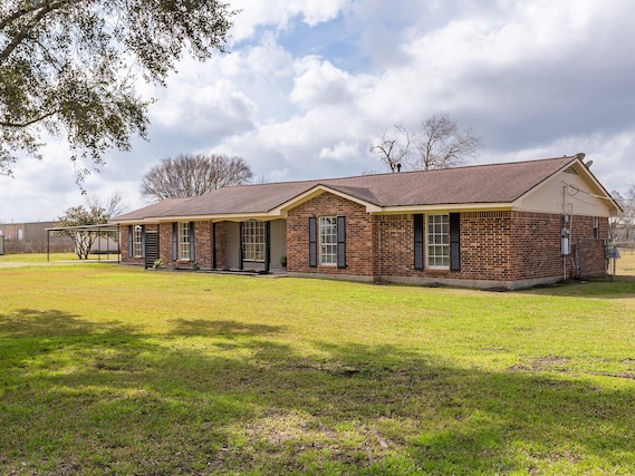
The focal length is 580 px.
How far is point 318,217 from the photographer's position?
20.8 m

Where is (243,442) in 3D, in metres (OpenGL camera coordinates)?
(-0.60, -1.67, -4.77)

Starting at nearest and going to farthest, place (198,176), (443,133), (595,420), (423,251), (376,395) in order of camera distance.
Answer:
(595,420)
(376,395)
(423,251)
(443,133)
(198,176)

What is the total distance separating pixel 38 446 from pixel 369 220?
50.1ft

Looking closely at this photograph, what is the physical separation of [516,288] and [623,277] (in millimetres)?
7223

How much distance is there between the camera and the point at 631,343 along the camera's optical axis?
8472mm

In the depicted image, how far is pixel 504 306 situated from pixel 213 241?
15.6 metres

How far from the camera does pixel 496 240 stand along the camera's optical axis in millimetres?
17125

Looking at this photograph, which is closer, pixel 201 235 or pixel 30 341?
pixel 30 341

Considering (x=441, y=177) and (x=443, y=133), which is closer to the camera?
(x=441, y=177)

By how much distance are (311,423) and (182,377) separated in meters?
2.17

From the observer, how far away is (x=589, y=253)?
70.6 ft

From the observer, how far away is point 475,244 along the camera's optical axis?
1749 cm

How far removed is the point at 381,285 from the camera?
1819 centimetres

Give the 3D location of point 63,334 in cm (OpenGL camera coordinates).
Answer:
(-415, -158, -959)

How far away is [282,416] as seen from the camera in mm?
5397

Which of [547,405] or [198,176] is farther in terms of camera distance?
[198,176]

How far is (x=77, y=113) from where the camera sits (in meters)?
10.7

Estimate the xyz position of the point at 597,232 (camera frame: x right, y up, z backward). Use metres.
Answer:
(10.84, 0.22, -22.37)

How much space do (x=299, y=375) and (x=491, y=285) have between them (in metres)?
11.6

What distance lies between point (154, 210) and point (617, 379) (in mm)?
27920

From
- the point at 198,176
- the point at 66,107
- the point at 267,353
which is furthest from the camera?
the point at 198,176

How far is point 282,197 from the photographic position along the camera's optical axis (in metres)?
24.6
